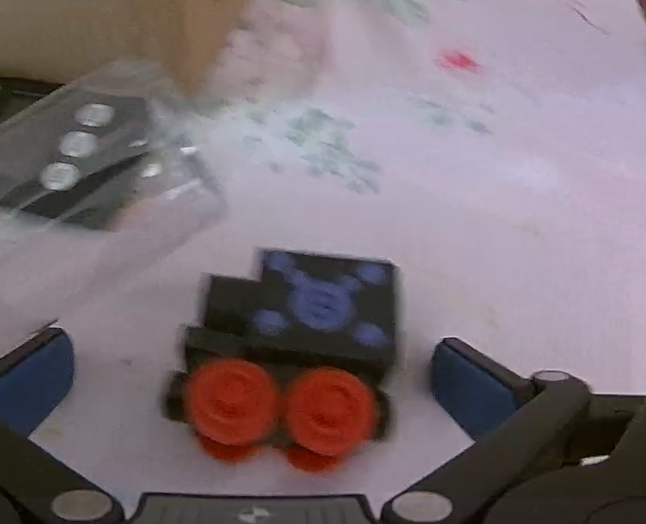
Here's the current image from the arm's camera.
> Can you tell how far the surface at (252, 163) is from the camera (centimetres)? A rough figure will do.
19
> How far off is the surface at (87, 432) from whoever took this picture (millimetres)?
137
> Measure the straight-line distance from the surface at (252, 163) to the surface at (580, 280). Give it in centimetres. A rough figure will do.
12
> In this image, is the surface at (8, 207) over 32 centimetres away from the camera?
No.
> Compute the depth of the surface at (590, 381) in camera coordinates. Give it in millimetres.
161
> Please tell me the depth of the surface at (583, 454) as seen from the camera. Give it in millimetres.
88
